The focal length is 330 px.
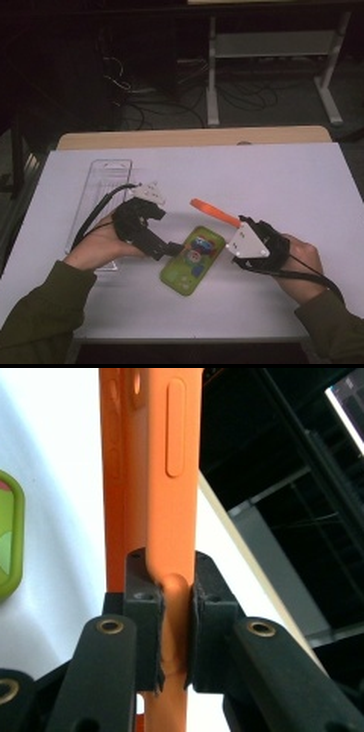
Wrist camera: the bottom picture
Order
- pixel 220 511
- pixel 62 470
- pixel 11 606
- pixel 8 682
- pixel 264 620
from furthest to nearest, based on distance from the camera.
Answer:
1. pixel 220 511
2. pixel 62 470
3. pixel 11 606
4. pixel 264 620
5. pixel 8 682

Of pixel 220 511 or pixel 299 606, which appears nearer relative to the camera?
pixel 220 511

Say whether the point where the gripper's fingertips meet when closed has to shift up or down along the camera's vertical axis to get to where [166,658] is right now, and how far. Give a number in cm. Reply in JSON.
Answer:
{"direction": "down", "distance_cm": 2.1}

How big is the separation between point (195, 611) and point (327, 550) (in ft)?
4.864

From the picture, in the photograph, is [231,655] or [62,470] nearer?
[231,655]

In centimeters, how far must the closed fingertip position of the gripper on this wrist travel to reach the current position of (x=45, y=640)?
8.7

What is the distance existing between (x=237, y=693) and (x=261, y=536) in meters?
1.587

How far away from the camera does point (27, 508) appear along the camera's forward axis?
0.188 meters

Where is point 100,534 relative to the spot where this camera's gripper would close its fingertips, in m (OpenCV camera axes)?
(-0.051, -0.018, 0.119)

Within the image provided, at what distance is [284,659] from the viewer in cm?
6.2

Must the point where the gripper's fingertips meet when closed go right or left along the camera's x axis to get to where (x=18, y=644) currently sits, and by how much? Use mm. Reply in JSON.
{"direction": "left", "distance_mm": 70}

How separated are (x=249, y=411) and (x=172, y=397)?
4.498ft

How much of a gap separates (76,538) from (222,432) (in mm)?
1299

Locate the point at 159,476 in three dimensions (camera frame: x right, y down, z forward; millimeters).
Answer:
(-5, -16, 73)

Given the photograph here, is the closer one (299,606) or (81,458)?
(81,458)

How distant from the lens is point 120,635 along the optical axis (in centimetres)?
6.5

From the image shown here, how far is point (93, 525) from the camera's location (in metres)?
0.228

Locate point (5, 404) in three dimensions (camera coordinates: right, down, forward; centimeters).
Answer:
(-12.2, -10.1, 21.2)

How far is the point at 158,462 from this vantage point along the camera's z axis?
0.235 ft

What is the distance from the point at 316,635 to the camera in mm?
1616

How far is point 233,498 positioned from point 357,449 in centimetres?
52.4

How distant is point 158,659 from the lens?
0.254 ft

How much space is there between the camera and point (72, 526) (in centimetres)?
21.1

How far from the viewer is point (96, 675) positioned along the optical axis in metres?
0.054

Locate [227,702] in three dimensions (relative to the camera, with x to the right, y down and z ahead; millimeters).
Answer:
(10, 34, 76)

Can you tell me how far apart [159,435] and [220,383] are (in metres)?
1.467

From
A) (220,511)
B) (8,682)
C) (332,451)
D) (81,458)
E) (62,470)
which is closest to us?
(8,682)
